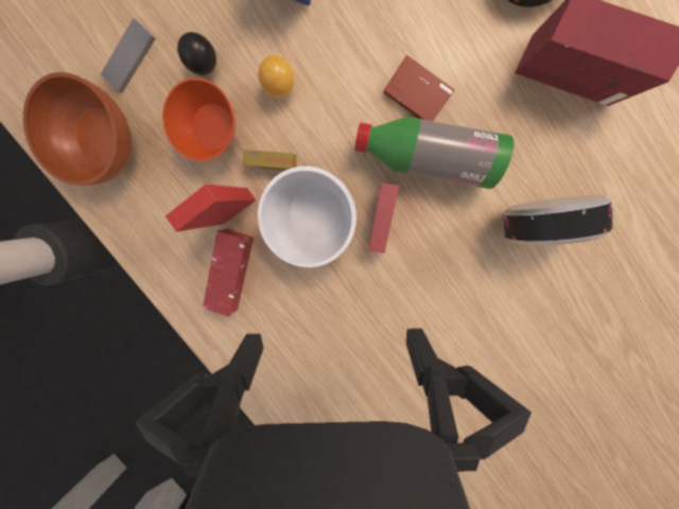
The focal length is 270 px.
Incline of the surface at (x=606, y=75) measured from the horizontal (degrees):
90 deg
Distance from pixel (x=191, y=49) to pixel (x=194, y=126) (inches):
3.1 in
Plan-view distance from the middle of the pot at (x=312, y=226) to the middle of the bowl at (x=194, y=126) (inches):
6.6 in
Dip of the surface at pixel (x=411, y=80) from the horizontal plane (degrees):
0 deg
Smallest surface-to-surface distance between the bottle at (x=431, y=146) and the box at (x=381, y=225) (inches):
0.6 in
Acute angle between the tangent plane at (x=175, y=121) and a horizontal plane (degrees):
63 deg
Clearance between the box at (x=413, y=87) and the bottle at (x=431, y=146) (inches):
0.3 in
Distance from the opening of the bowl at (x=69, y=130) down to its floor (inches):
1.5 in
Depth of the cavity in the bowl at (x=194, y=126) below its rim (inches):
1.1 in
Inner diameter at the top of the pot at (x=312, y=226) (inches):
3.9 in
